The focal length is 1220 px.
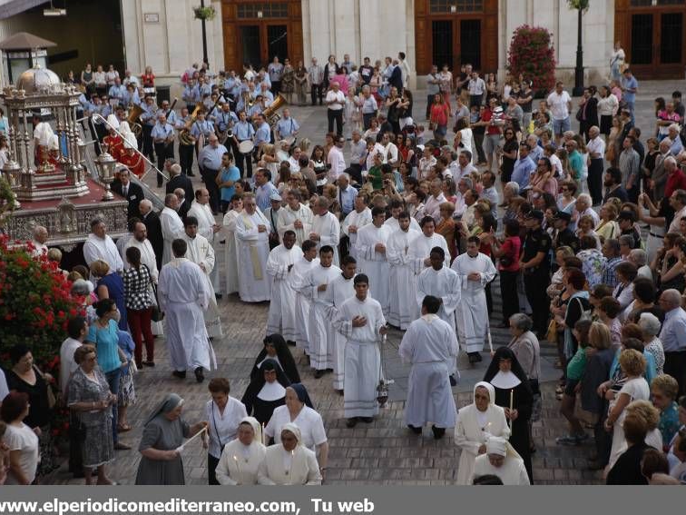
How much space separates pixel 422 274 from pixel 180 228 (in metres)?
4.04

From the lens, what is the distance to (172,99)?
127ft

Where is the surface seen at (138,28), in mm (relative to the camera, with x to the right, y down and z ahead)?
(-6516, -7281, 38885)

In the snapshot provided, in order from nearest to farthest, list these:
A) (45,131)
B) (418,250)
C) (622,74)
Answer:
(418,250) < (45,131) < (622,74)

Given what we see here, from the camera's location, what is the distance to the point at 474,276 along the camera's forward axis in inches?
565

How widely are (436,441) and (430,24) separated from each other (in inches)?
1139

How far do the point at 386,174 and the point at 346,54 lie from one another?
17694 millimetres

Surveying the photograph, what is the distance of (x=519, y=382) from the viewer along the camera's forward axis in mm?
10654

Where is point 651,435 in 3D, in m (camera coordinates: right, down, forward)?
(2.34, 1.35, 9.25)

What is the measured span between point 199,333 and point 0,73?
26215 mm

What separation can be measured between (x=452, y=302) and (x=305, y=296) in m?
1.74

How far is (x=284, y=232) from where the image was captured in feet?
51.7

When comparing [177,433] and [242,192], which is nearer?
[177,433]

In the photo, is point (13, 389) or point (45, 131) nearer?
point (13, 389)

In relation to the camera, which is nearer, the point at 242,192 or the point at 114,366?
the point at 114,366

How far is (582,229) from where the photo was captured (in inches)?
569

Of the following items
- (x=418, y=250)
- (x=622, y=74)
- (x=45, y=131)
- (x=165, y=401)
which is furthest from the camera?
(x=622, y=74)

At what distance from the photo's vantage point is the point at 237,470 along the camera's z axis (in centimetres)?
939

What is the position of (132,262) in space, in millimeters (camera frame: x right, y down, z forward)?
(-2465, 64, 14269)

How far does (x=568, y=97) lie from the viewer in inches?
1073

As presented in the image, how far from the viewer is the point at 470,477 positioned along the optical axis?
390 inches

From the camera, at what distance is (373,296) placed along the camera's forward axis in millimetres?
15976

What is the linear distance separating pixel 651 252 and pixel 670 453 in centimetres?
716
